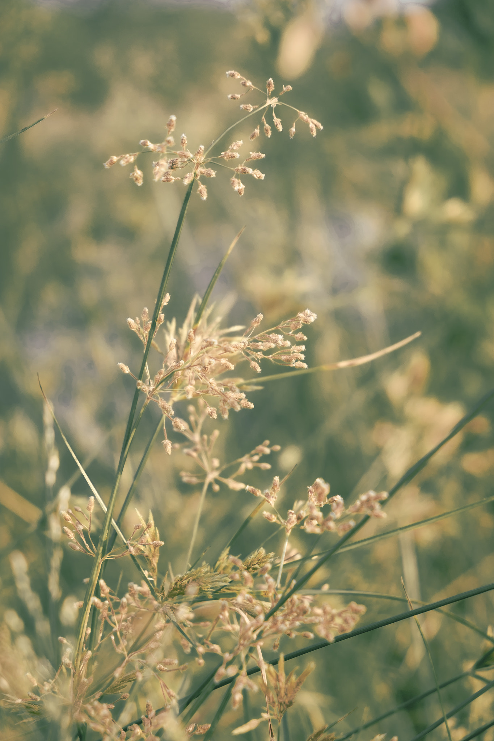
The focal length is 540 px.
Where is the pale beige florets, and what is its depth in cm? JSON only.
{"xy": [203, 156], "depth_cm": 15.7}
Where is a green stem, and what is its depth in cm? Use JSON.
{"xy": [126, 440], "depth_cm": 16.6}
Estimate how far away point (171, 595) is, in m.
0.171
